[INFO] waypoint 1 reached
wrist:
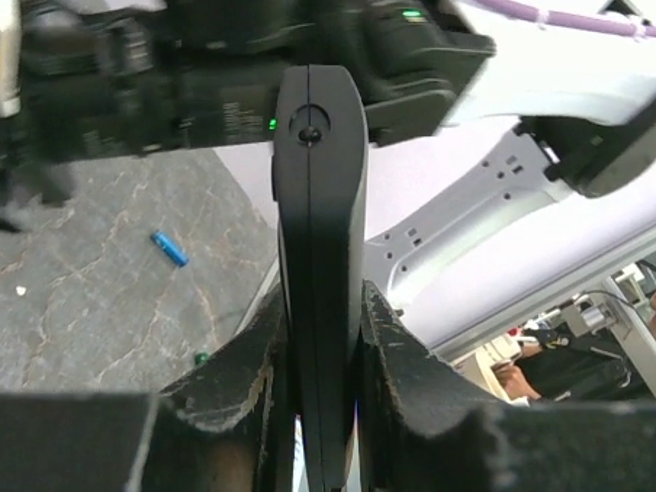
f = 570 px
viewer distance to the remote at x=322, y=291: 4 in
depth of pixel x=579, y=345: 49 in
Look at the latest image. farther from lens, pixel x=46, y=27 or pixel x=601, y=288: pixel x=601, y=288
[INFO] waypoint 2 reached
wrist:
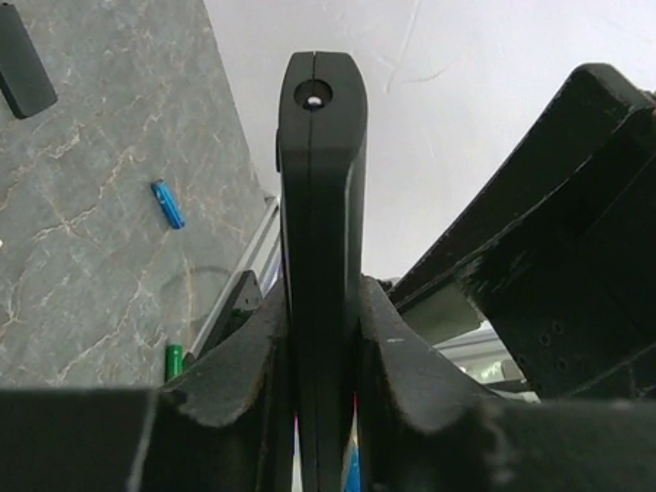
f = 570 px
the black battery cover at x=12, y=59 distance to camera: 12 in
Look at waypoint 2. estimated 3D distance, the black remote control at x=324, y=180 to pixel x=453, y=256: 4 in
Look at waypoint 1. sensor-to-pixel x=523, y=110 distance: 13 in
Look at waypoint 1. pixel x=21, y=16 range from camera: 8 in
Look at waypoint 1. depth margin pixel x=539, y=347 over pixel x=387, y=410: 45 in
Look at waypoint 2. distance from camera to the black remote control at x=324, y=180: 3 in
